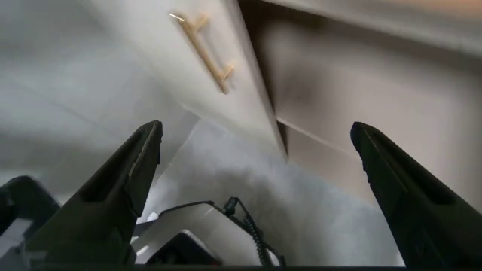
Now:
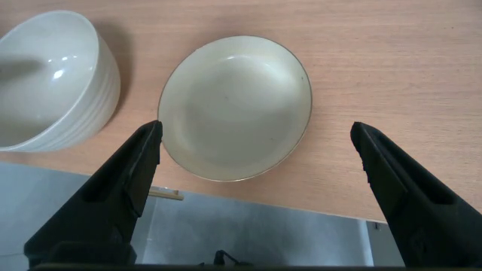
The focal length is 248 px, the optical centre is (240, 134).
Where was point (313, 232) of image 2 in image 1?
[340, 227]
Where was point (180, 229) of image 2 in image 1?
[202, 168]
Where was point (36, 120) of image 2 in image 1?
out of view
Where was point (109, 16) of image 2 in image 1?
out of view
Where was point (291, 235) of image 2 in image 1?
[313, 220]
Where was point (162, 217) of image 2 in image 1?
[190, 150]
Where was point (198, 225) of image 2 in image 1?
[221, 171]
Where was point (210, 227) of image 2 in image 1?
[232, 177]
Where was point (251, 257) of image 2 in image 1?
[262, 223]
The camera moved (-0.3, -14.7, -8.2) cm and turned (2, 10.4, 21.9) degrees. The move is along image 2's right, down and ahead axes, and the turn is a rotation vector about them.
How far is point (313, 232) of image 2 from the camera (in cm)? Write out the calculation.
Same point in image 1: (340, 227)
Lens distortion: small
Without the rotation = (340, 227) rotated by (-2, -10.4, -21.9) degrees = (319, 197)
Disparity in y = 197 − 232 = -35 px
Pixels from centre = 197 − 134 = 63 px
Depth = (focal length × move down − pixels from centre × move ahead) / disparity = (248 × (-14.7) − 63 × (-8.2)) / (-35) = (-3645.6 − (-516.6)) / (-35) = -3129 / (-35) = 89.4 cm
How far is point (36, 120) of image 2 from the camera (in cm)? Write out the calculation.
Same point in image 1: out of view, so can't triangulate
Depth ≈ 27.1 cm
